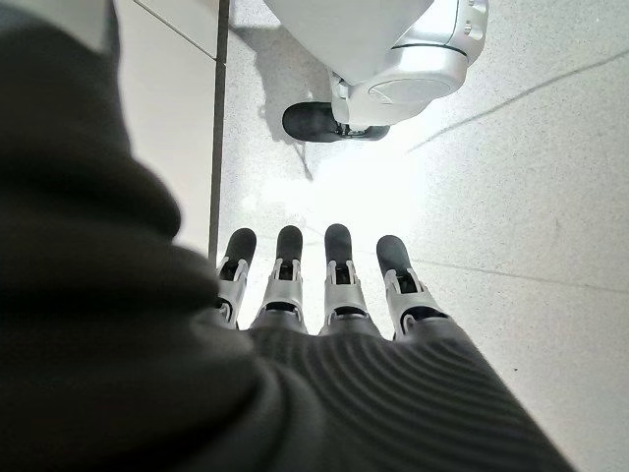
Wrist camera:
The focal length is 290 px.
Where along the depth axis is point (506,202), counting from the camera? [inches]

18.4

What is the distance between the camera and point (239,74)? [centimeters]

50.8

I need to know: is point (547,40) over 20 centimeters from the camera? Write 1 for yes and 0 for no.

1

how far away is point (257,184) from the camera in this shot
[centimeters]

54.8

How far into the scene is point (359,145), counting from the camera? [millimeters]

508

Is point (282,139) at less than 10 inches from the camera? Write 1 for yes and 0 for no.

0

